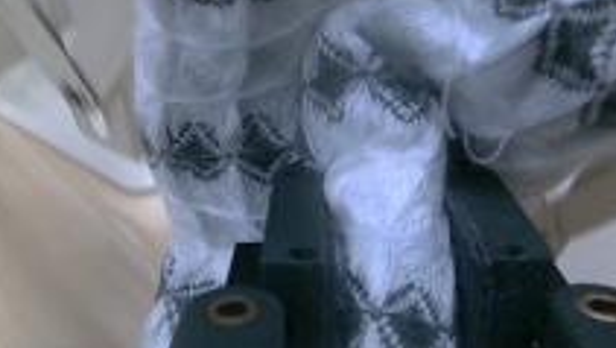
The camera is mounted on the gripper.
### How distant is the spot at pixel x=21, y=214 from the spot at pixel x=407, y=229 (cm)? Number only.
16

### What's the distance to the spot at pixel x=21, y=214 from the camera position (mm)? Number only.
205

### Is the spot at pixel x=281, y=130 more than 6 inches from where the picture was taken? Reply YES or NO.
NO

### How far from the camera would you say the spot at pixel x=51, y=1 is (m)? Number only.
0.15

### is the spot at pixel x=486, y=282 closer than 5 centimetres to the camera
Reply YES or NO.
NO

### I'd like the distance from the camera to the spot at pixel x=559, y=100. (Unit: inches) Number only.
3

